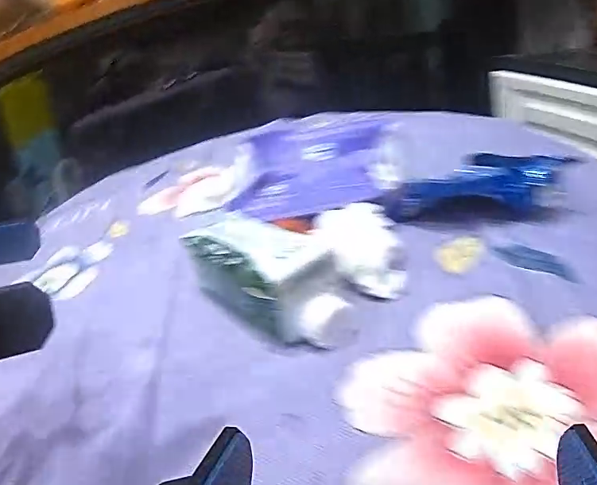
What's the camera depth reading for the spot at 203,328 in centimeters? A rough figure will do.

around 30 cm

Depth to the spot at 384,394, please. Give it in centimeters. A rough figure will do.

around 22 cm

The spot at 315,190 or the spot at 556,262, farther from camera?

the spot at 315,190

